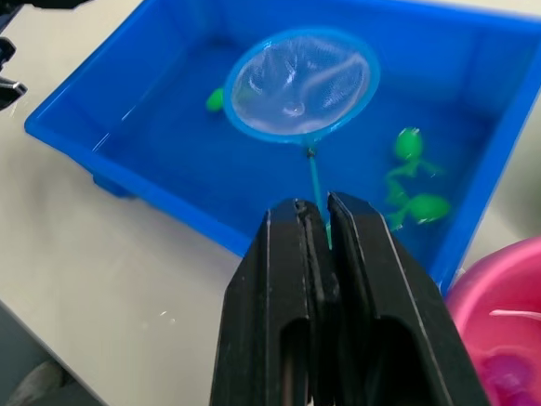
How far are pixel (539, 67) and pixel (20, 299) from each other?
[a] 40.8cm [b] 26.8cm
[a]

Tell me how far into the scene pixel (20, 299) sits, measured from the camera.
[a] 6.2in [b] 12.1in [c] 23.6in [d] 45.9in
[b]

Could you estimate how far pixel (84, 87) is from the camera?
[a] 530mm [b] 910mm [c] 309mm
[c]

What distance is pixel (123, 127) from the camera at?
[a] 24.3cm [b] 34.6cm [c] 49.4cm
[b]

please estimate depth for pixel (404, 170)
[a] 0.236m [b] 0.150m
[a]

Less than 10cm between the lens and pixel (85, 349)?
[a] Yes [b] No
[b]

